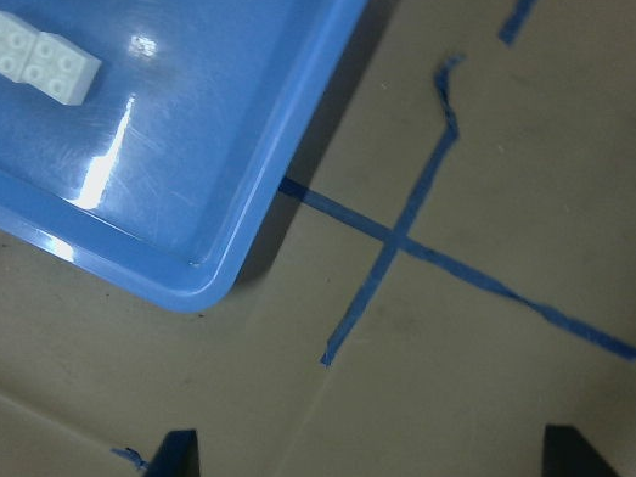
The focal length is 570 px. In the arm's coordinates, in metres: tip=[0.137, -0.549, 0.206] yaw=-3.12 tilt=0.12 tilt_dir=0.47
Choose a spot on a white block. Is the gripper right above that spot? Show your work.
White block: pixel (5, 41)
Where the gripper would land: (380, 271)
Gap right in the image ≈ -0.224 m
Gap up in the image ≈ 0.148 m
Image right, in the arm's axes = (cos(yaw), sin(yaw)) = (cos(-3.12), sin(-3.12)) = (-1.000, -0.022)
Image up, in the arm's axes = (-sin(yaw), cos(yaw)) = (0.022, -1.000)
Move = gap right · image right + gap up · image up = -0.224 · (-1.000, -0.022) + 0.148 · (0.022, -1.000) = (0.227, -0.143) m
Target = tip + move = (0.137, -0.549) + (0.227, -0.143) = (0.364, -0.692) m
Distance to move = √(0.227² + (-0.143)²) = 0.268 m
Lined up (within 0.02 m)? 0.268 ≥ 0.02, so no
